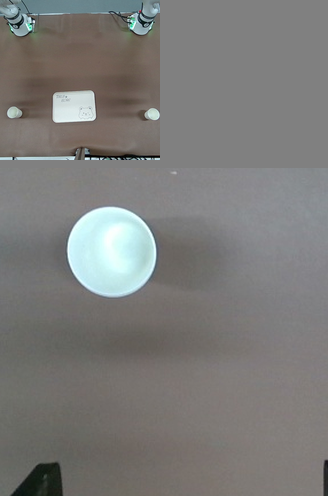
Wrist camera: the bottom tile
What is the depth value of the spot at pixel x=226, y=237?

451 millimeters

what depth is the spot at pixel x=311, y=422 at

482 millimeters

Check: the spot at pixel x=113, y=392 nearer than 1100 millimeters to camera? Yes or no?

yes

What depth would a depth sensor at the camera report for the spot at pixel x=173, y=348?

484 millimeters

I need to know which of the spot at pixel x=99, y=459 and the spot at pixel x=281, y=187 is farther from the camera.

the spot at pixel x=99, y=459

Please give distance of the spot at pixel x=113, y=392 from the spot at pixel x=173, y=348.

84 millimeters

